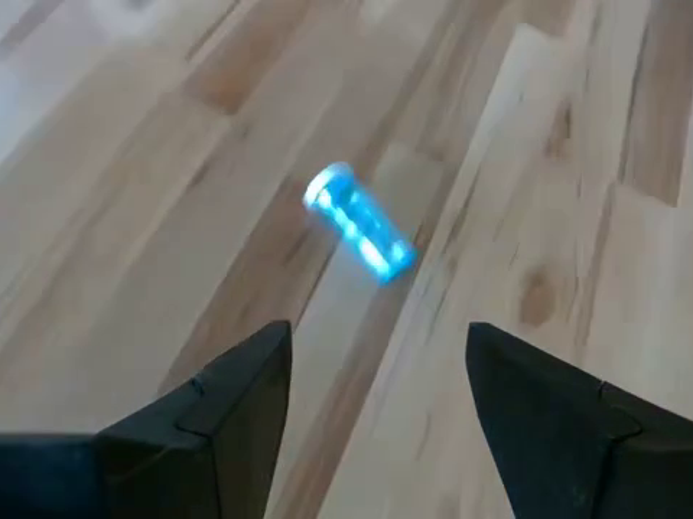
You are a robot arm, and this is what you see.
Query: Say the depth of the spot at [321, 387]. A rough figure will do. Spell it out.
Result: Twenty-two centimetres.
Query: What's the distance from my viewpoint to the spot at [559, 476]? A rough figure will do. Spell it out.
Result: Seven centimetres.
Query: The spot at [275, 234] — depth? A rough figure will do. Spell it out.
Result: Twenty-five centimetres.
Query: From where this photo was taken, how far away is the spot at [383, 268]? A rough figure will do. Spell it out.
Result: Twenty-four centimetres.
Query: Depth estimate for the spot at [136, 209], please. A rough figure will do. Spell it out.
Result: Twenty-four centimetres.
